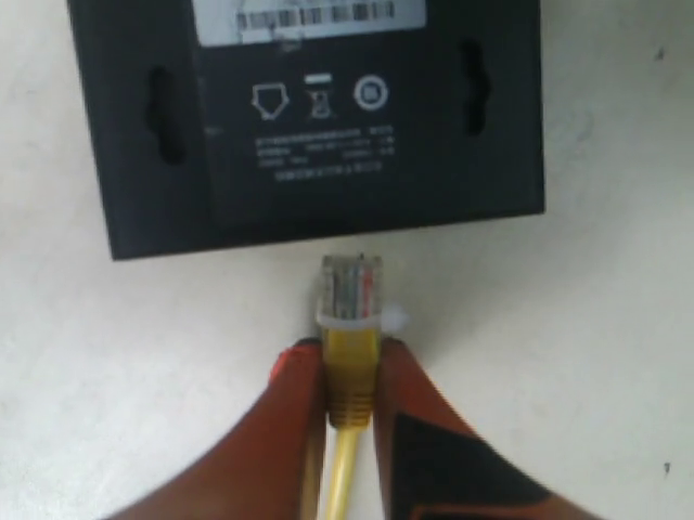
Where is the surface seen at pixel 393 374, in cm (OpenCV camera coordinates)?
(0.9, 2.5, 9.8)

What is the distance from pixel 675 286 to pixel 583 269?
0.024 meters

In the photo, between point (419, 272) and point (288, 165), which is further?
point (419, 272)

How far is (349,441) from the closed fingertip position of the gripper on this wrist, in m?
0.015

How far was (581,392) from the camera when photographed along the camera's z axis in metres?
0.136

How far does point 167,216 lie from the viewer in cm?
9.8

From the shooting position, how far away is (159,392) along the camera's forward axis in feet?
0.415

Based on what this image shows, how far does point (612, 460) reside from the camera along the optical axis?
0.461 feet

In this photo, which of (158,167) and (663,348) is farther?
(663,348)

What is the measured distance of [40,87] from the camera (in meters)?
0.114

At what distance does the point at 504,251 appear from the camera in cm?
12.8

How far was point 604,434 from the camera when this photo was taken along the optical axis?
13.9 cm

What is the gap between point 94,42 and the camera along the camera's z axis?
0.301ft

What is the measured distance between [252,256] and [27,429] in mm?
66

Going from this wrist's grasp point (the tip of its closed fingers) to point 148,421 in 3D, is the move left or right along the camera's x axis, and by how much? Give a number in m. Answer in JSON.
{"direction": "left", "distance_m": 0.049}

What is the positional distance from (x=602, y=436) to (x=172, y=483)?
0.116 m

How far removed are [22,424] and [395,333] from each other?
0.089 m

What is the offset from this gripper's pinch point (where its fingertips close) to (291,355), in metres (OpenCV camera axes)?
(-0.012, -0.008, -0.014)

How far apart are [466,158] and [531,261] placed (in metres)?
0.041

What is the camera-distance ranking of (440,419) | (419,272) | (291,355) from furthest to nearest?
(419,272)
(291,355)
(440,419)

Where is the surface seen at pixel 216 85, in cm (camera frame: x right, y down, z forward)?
(-2.3, -2.7, 9.4)

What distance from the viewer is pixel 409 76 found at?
0.318 feet

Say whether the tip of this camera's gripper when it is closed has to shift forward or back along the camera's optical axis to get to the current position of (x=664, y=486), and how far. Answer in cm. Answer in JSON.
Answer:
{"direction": "forward", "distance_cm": 2.4}

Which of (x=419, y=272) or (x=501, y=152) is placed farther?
(x=419, y=272)

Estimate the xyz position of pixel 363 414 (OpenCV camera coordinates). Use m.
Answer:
(0.004, 0.036, 0.108)

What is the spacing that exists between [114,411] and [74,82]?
75 millimetres

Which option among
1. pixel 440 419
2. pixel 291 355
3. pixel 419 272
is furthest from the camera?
pixel 419 272
